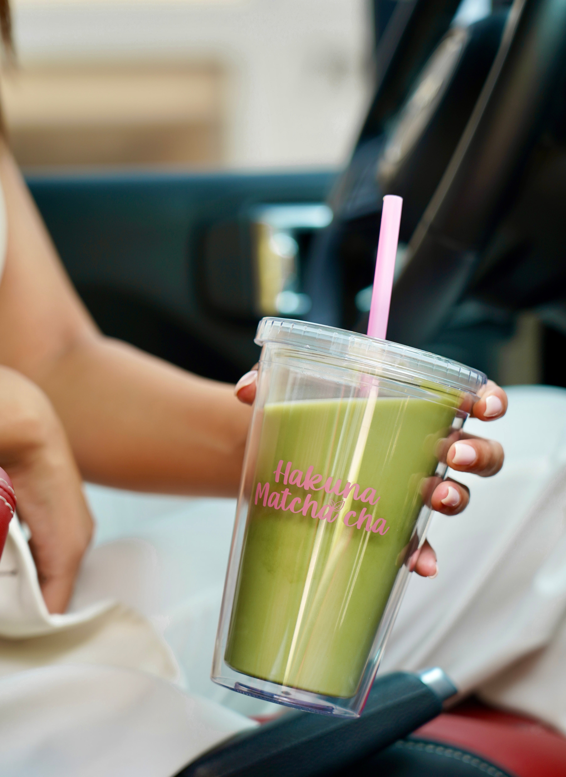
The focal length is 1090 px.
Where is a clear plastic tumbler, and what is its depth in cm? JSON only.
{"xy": [330, 508], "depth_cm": 44.7}
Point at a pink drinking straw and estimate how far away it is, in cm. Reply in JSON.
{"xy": [384, 266], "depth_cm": 47.1}
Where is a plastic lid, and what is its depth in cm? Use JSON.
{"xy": [372, 353], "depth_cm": 43.8}
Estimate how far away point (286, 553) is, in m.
0.46
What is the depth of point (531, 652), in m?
0.59
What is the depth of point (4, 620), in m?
0.50
